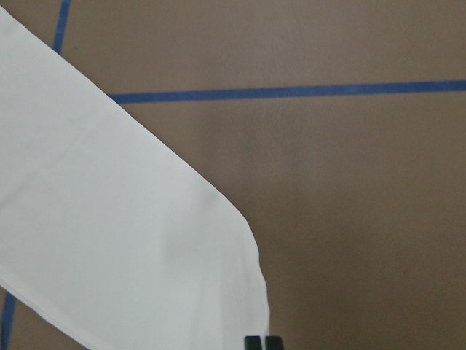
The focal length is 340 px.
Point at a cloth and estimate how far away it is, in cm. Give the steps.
Position in the image: (125, 249)
Endpoints: (22, 301), (159, 140)
Apparent size = sqrt((159 - 22)^2 + (301 - 140)^2) = 211 px
Actual size ≈ 17.2 cm
Depth = focal length * actual size / apparent size = 340 * 17.2 / 211 = 27.7 cm
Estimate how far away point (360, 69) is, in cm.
29.7
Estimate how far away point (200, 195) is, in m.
0.280
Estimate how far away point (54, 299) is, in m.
0.270
